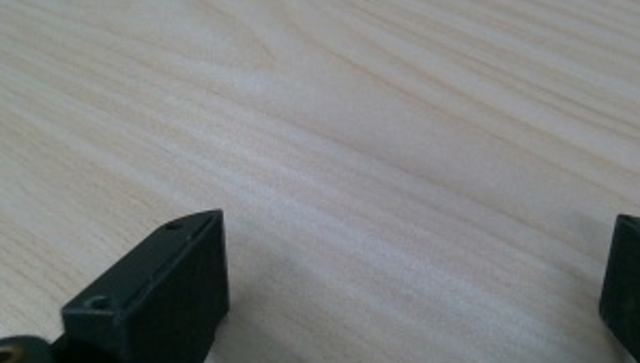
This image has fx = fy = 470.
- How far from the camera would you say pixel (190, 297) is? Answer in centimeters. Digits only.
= 7.1
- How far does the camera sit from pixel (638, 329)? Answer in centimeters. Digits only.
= 7.4
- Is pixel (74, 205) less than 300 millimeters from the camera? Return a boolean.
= true
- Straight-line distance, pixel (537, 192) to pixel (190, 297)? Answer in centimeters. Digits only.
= 8.5
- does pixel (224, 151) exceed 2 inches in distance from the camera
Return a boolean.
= true
